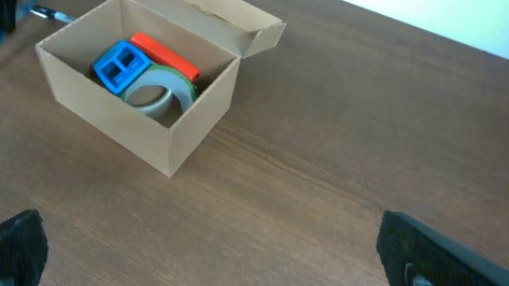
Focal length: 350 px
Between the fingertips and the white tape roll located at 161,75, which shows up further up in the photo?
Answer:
The white tape roll located at 161,75.
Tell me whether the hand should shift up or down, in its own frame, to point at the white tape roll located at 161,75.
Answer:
Down.
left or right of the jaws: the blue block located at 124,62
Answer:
Left.
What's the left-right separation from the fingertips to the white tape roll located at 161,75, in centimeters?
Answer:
6.6 cm to the left.
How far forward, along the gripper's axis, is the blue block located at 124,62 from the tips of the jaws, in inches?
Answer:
Approximately 12.4 in.
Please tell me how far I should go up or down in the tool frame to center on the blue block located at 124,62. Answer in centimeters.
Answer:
5.9 cm down.
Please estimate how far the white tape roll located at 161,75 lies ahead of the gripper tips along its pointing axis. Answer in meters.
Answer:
Approximately 0.322 m.
